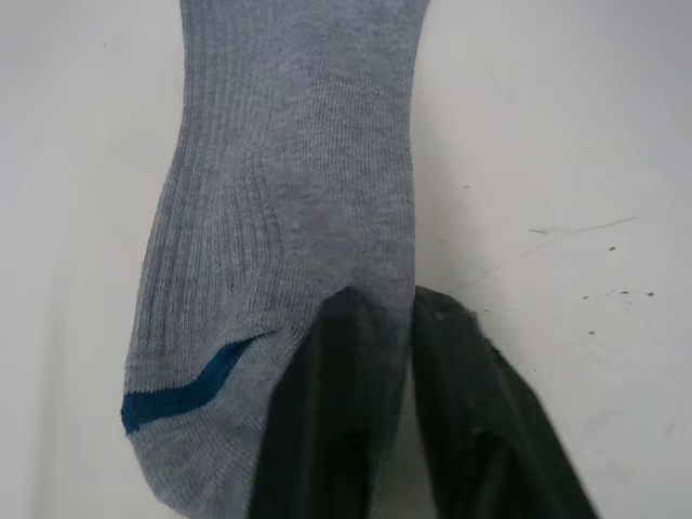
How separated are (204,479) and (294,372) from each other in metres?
0.033

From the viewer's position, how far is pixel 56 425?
0.441 feet

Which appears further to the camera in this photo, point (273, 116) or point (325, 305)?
point (273, 116)

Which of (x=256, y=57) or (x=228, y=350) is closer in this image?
(x=228, y=350)

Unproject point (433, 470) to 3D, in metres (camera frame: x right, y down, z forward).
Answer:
(0.015, 0.037, 0.074)

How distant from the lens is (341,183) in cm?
10.7

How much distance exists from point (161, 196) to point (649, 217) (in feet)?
0.427

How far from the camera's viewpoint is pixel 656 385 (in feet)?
0.311

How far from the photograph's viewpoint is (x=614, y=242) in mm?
108

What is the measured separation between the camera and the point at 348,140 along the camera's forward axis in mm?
112

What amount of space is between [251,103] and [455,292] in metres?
0.081

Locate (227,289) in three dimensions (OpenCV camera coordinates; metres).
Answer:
(-0.029, 0.007, 0.103)

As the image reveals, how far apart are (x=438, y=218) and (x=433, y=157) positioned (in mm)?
18

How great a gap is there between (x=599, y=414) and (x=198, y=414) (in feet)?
0.292

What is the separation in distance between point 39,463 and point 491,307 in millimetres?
144

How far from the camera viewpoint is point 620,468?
0.091 metres

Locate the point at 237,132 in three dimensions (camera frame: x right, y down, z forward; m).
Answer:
(-0.032, -0.037, 0.125)

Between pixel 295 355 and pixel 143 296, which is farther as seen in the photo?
pixel 143 296

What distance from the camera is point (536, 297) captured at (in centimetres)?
10.7

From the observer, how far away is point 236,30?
0.140 m

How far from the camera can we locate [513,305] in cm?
10.7
